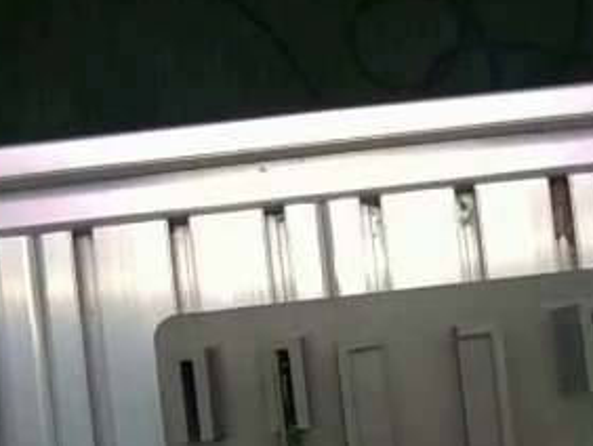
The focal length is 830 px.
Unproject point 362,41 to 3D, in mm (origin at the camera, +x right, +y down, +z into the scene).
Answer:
(97, -258, 1234)

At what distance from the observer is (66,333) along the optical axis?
34.8cm

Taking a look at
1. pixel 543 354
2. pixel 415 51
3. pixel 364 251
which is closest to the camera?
pixel 543 354

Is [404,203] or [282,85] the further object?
[282,85]

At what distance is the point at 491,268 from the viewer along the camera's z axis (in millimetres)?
340

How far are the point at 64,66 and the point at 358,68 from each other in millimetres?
421

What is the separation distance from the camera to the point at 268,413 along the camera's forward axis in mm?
309

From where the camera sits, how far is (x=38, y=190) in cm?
35.9

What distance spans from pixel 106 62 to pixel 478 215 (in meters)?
1.00

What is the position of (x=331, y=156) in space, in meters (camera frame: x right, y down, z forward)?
(0.015, -0.027, 0.353)

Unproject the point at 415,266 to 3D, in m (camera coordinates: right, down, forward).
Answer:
(0.049, 0.018, 0.342)

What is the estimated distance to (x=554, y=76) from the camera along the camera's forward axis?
1.21 meters

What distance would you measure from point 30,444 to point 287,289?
0.402ft

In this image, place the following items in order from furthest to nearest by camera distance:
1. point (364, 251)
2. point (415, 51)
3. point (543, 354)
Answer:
1. point (415, 51)
2. point (364, 251)
3. point (543, 354)

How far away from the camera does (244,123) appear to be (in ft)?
1.17

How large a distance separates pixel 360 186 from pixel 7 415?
17.3 cm

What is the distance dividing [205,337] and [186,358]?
2.3 centimetres

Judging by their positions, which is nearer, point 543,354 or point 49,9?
point 543,354

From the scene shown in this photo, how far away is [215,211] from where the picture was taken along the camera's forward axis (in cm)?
35.4

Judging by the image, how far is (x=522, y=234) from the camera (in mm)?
342

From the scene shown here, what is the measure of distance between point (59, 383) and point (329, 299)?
116 millimetres

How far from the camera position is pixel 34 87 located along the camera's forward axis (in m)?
1.26

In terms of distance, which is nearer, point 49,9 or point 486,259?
point 486,259
